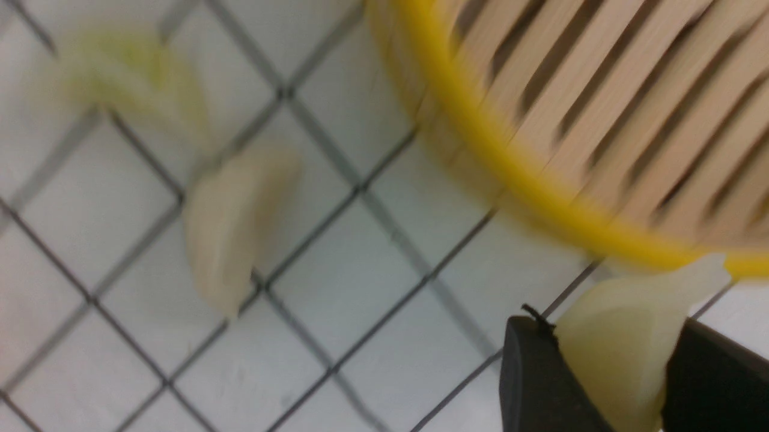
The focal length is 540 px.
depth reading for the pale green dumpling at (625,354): 11.0cm
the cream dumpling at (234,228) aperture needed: 3.0cm
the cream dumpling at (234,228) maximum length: 5.9cm
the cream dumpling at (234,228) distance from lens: 17.8cm
